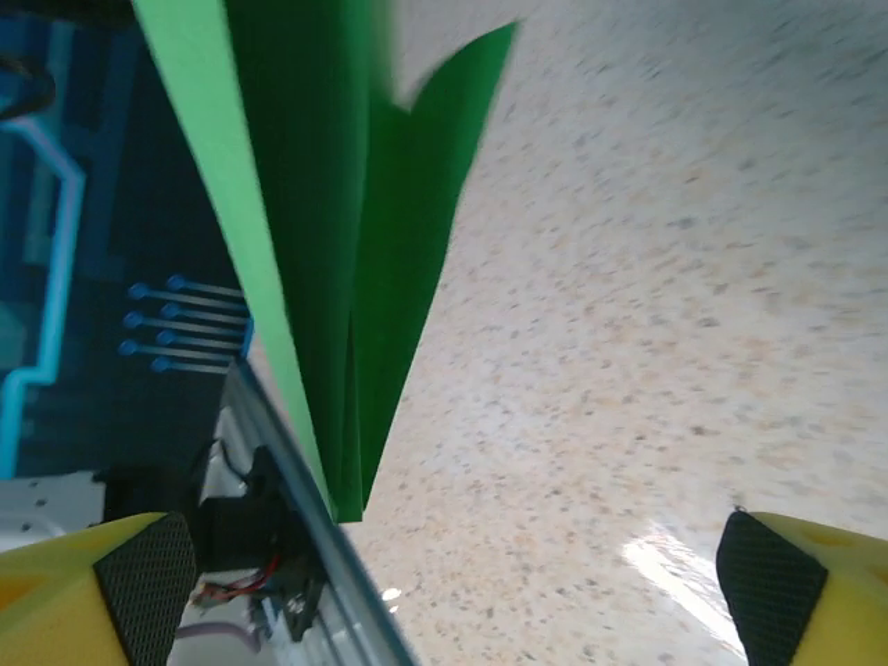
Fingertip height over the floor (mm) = 119
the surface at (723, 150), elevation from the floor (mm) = 0
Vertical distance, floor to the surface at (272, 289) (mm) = 153
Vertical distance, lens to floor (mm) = 176
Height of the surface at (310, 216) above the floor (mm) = 150
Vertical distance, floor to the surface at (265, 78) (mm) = 161
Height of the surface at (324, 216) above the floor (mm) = 148
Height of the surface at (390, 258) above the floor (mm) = 133
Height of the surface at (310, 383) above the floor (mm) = 145
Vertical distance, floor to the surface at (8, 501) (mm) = 201
